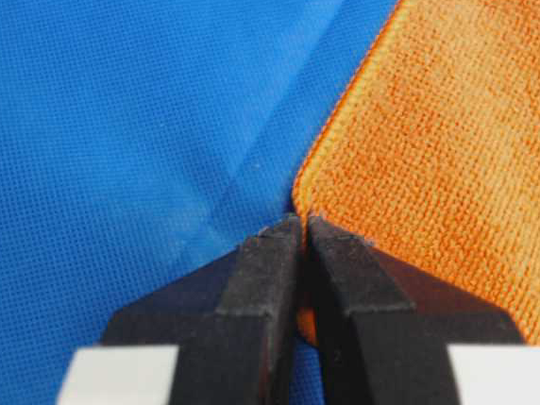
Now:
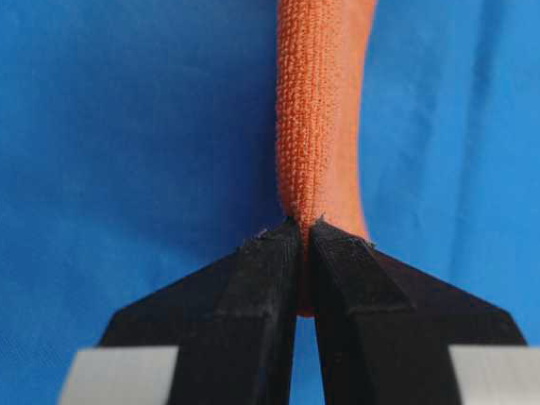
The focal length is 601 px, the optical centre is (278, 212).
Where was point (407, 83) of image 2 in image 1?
out of view
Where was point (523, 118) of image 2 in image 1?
out of view
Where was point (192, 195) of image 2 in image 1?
out of view
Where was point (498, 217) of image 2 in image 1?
out of view
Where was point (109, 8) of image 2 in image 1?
out of view
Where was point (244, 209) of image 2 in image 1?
out of view
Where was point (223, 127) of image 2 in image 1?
out of view
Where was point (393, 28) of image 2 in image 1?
out of view
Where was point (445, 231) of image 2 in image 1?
out of view
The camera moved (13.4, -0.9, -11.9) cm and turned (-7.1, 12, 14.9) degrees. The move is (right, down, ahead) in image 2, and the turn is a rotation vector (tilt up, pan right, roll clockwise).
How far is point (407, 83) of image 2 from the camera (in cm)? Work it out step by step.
In image 1: out of view, so can't triangulate
Depth by eye ≈ 32.6 cm
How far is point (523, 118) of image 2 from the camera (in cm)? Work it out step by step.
In image 1: out of view, so can't triangulate
Depth by eye ≈ 34.2 cm
